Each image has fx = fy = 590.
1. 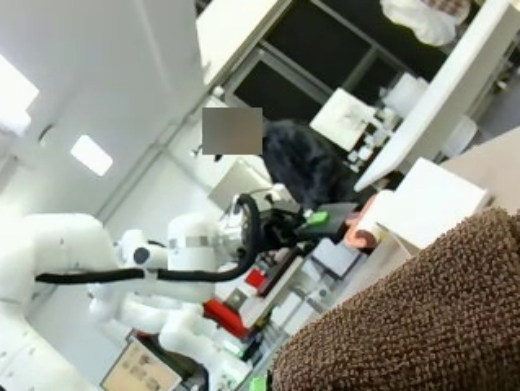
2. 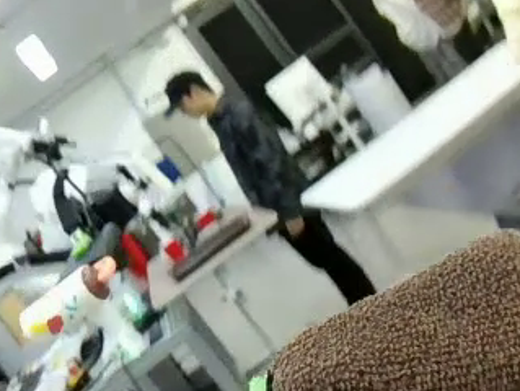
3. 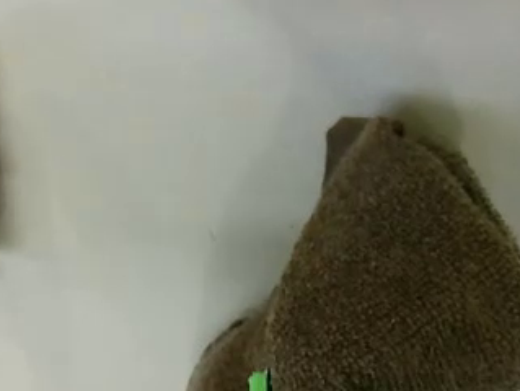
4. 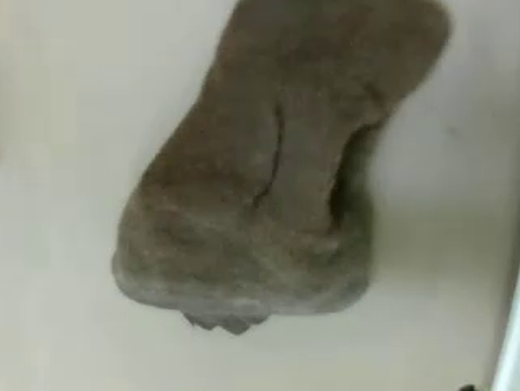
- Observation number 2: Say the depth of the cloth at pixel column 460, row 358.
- around 0.10 meters
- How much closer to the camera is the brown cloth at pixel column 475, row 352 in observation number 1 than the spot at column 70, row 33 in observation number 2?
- 4.20 meters
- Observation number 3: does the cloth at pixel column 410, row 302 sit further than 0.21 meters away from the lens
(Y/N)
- N
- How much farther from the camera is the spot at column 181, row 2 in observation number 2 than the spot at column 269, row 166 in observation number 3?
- 5.52 meters
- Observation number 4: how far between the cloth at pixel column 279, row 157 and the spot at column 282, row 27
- around 0.05 meters
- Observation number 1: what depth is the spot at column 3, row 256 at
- around 0.96 meters
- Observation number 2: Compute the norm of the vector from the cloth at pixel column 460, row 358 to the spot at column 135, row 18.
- around 5.46 meters
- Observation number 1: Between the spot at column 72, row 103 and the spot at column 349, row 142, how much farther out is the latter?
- around 1.38 meters
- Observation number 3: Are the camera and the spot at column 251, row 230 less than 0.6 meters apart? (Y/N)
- Y
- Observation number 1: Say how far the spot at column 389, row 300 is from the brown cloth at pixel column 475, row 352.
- around 0.02 meters
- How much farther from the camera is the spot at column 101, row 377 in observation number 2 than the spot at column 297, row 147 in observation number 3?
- 1.93 meters
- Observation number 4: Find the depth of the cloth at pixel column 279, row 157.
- around 0.23 meters
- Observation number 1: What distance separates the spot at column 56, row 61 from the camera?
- around 3.25 meters
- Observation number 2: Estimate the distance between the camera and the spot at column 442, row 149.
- around 1.77 meters
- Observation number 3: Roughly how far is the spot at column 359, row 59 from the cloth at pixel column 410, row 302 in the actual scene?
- around 0.13 meters
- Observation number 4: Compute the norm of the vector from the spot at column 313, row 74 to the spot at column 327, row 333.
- around 0.12 meters
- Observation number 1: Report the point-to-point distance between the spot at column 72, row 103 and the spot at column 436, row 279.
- around 3.92 meters
